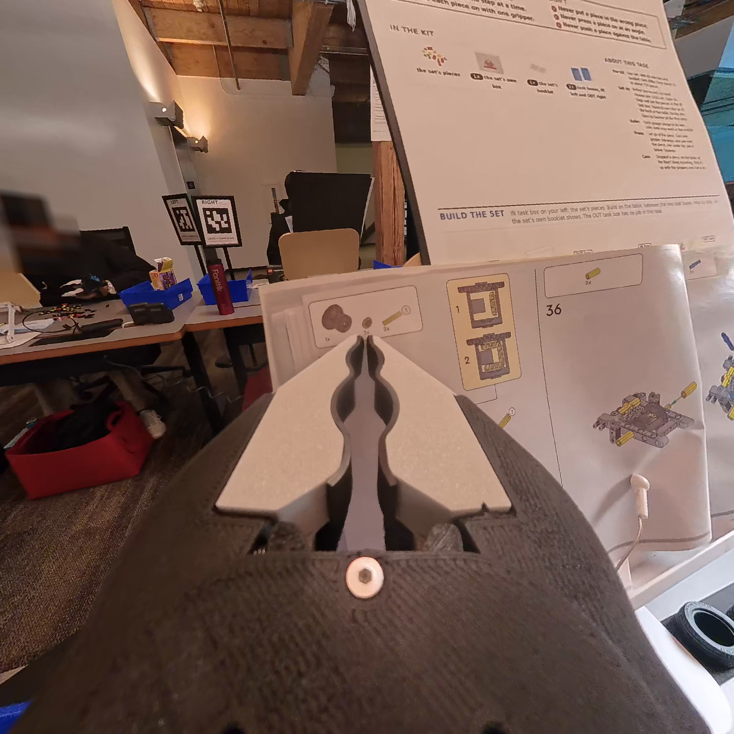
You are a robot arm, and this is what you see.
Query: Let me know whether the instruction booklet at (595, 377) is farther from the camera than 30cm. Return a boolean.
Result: False
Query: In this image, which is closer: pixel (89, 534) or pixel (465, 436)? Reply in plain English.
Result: Pixel (465, 436) is nearer the lens.
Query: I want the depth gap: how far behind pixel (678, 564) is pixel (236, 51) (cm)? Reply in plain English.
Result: About 471cm.
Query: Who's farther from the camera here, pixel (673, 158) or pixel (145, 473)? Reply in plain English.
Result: Pixel (145, 473) is further away.
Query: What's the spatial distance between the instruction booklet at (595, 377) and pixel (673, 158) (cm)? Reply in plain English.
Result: Straight line: 20cm.
